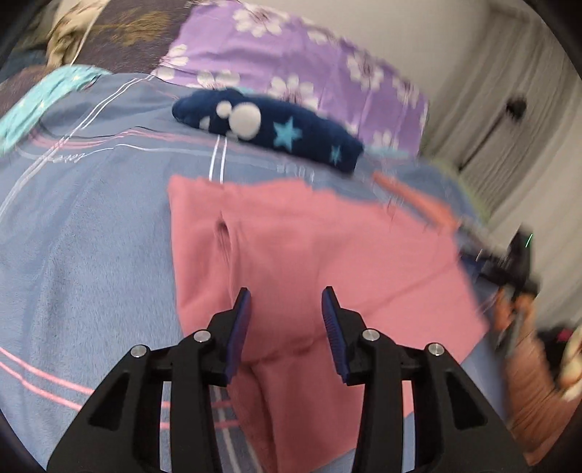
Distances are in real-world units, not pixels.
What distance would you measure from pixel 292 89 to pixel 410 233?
2.696 ft

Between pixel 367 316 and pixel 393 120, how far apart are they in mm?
1240

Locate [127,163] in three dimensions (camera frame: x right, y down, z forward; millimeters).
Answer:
(-191, -88, 206)

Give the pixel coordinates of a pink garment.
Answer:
(313,255)

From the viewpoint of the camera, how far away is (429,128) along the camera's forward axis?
4.355ft

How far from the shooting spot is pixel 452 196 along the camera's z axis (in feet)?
2.566

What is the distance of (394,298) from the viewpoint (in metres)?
0.219

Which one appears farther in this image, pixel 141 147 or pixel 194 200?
pixel 141 147

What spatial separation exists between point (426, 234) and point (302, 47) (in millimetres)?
958

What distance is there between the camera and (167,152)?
24.6cm

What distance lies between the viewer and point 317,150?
0.369 m

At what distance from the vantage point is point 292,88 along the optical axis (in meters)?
0.824

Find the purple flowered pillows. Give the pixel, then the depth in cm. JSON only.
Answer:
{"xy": [291, 66], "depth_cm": 77.7}

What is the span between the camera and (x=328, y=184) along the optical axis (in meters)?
0.333

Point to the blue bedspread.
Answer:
(91, 237)

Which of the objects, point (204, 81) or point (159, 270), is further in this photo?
point (204, 81)

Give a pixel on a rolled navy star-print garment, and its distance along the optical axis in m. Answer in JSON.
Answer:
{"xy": [269, 127], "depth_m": 0.360}

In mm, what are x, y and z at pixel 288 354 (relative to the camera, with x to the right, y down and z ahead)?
(0, 75, 129)

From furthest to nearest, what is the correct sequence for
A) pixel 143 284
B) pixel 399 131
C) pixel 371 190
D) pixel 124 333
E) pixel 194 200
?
pixel 399 131 > pixel 371 190 > pixel 194 200 > pixel 143 284 > pixel 124 333

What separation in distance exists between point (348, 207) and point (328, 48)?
0.990 metres

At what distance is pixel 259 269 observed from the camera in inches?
5.85
